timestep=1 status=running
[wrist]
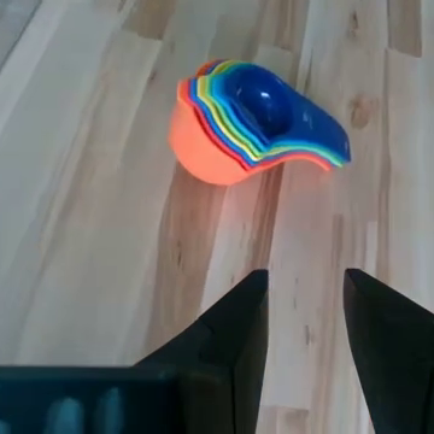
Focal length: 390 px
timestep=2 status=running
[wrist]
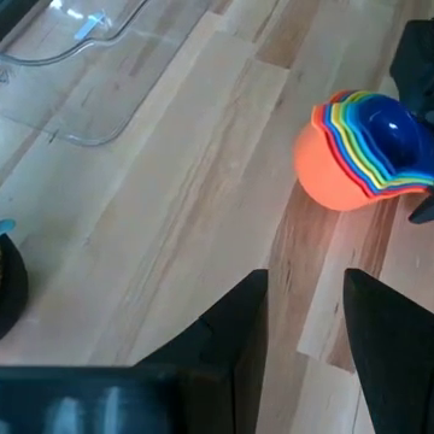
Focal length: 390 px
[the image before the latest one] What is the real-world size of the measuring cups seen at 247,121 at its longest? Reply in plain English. Physically, the measuring cups seen at 247,121 is about 0.114 m in length.
